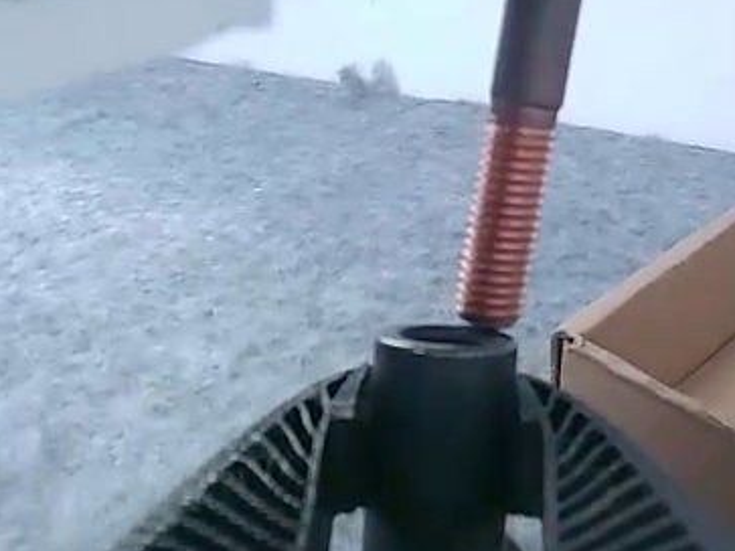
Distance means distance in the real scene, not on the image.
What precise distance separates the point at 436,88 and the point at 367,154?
0.343 feet

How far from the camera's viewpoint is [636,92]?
1.583 feet

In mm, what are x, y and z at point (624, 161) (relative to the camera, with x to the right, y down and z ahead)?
(133, -59, 459)

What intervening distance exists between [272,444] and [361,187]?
0.333 meters

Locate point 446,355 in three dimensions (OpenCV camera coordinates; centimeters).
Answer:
(1.0, 1.0, 11.3)

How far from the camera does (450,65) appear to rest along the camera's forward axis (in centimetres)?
54.6

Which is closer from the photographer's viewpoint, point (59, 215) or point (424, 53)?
point (59, 215)

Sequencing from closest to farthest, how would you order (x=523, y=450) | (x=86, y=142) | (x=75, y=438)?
(x=523, y=450) < (x=75, y=438) < (x=86, y=142)

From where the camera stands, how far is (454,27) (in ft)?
1.745

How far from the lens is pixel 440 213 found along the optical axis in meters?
0.405

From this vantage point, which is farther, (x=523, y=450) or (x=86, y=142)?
(x=86, y=142)

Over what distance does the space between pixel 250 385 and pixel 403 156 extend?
0.696ft

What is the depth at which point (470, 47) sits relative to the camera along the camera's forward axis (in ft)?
1.743

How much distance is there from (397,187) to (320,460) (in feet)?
1.098

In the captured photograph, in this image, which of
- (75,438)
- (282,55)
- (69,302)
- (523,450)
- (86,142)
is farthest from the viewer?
(282,55)

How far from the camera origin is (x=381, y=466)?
0.119m

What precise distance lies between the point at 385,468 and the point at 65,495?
159 millimetres

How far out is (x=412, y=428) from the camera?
116mm

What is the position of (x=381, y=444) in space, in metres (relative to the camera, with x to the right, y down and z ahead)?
(0.002, 0.021, 0.119)

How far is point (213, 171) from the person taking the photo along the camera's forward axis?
46.9 centimetres

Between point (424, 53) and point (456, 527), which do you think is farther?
point (424, 53)

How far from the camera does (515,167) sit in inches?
4.71

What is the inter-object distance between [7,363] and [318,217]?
14.3 centimetres
